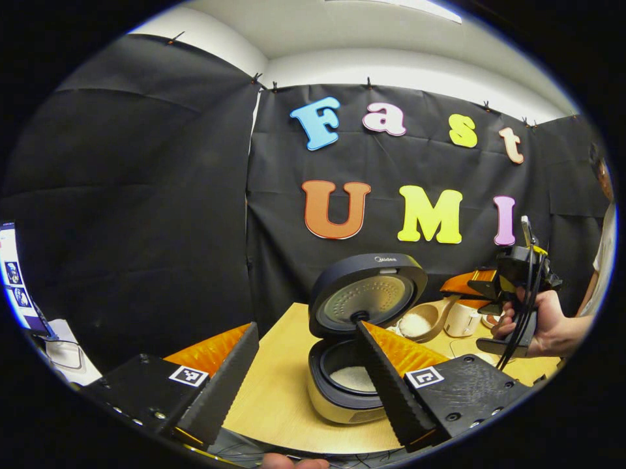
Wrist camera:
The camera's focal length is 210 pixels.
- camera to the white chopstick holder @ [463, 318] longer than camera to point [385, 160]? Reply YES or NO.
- NO.
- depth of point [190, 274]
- About 70.5 centimetres.
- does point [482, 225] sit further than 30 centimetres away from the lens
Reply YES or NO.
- YES.
